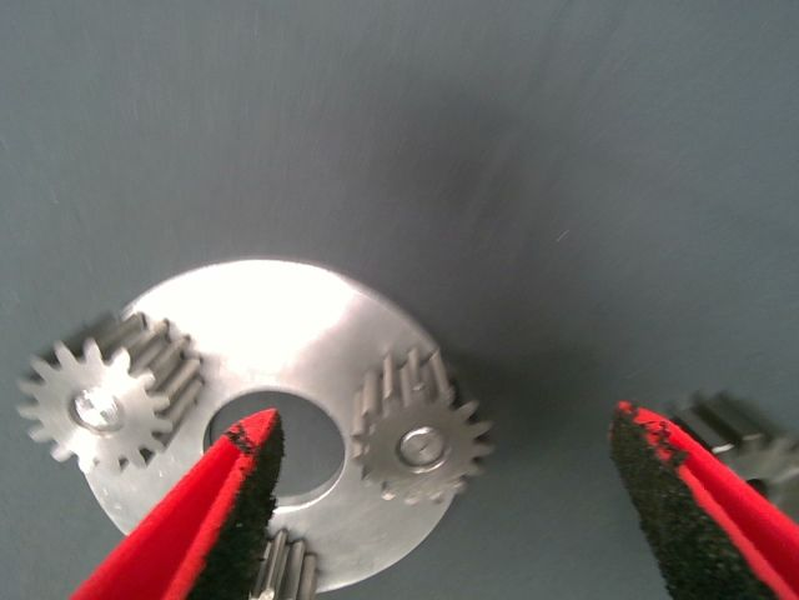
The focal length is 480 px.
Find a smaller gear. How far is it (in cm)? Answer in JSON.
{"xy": [420, 443], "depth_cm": 14.3}
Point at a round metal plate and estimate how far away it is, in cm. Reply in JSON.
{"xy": [292, 328], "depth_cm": 15.9}
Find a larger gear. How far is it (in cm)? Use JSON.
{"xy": [750, 444], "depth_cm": 16.7}
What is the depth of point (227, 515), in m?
0.066
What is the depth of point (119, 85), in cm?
14.2
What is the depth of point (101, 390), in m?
0.133
